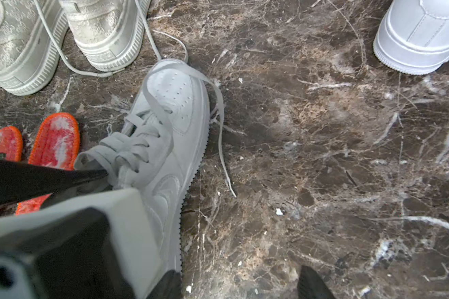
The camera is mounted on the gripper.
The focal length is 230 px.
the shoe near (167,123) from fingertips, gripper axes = Left 6.6 centimeters; up 1.2 centimeters; forward 13.9 centimeters
